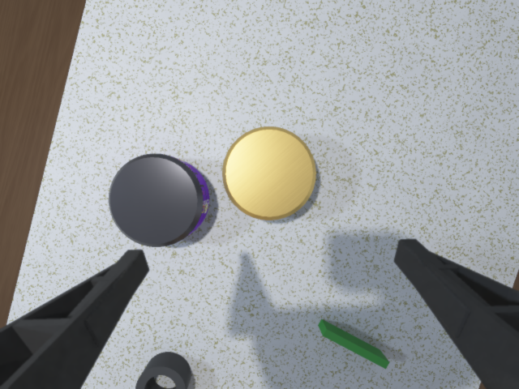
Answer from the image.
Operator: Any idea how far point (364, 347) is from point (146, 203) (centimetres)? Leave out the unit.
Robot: 25.7
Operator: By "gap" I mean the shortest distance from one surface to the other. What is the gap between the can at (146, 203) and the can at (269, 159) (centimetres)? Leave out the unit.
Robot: 2.0
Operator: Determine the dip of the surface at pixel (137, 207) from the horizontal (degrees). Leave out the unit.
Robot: 0
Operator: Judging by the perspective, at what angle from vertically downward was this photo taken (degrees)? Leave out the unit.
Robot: 2
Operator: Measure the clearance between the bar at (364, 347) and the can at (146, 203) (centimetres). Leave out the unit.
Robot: 16.4
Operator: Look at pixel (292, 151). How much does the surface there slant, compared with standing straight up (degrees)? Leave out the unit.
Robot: 90
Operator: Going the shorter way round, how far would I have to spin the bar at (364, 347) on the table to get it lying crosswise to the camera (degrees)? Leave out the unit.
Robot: 29
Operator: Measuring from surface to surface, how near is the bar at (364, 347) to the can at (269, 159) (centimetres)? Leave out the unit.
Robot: 12.3
